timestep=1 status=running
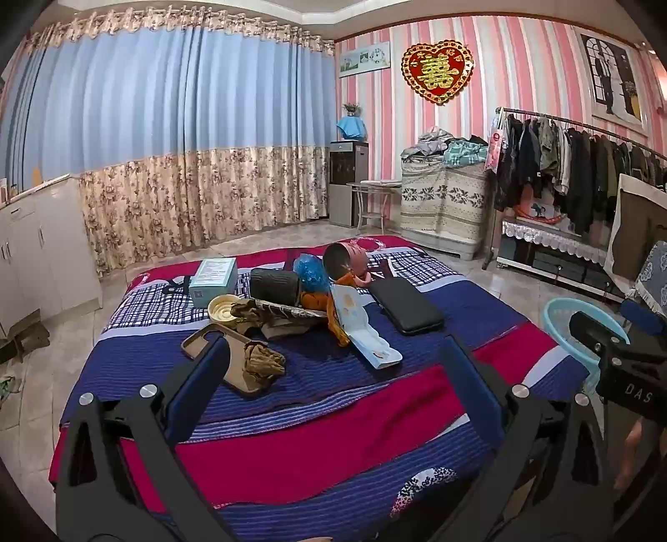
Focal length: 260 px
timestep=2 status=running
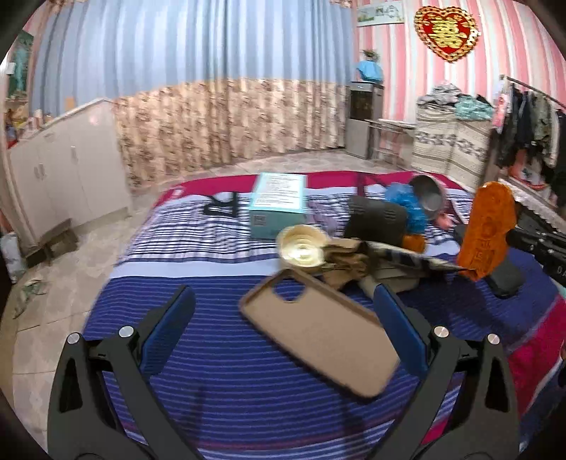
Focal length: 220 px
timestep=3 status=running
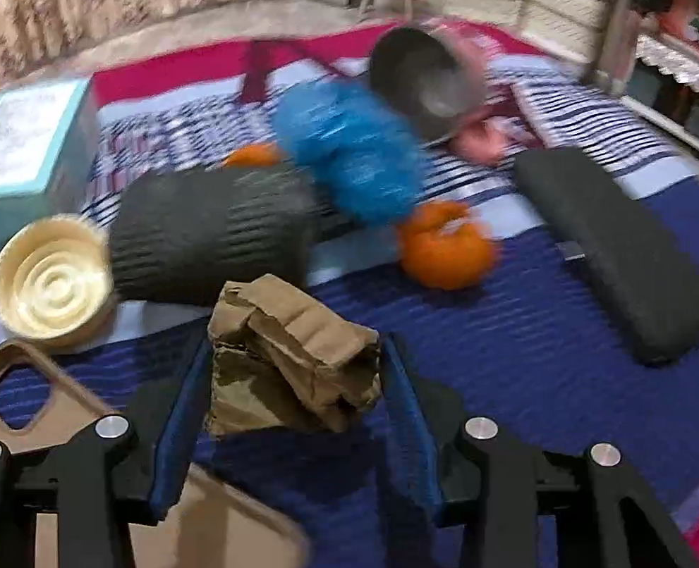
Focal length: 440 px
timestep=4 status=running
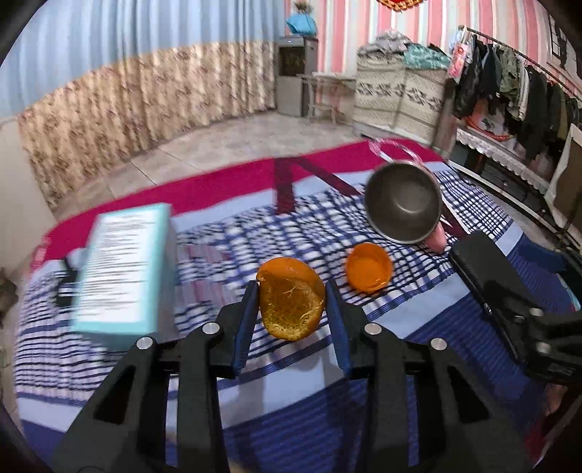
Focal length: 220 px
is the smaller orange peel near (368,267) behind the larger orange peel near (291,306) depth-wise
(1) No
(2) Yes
2
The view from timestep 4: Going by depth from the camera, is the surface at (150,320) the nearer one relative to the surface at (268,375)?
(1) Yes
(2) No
1
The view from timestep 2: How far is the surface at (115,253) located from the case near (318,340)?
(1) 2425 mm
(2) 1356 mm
2
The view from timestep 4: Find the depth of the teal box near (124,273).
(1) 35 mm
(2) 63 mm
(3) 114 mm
3
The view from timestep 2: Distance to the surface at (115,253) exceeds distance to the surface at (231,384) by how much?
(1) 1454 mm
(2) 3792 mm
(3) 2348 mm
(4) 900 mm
4
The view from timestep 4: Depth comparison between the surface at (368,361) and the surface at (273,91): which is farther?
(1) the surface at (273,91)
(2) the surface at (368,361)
1
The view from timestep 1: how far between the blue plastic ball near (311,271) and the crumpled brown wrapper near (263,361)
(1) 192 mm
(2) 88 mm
1
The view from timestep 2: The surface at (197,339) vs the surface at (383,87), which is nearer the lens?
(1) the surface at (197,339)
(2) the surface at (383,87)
1
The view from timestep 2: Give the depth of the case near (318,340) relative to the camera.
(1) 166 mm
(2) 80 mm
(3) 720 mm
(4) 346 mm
1
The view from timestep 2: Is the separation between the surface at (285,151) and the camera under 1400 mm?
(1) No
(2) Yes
1
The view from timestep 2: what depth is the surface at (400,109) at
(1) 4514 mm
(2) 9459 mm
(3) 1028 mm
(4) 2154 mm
4
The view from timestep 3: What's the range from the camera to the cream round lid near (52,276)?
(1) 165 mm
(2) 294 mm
1
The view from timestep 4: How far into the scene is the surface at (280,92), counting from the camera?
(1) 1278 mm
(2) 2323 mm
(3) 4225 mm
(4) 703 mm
2
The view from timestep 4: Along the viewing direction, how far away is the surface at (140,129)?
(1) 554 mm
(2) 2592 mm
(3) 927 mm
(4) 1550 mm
4
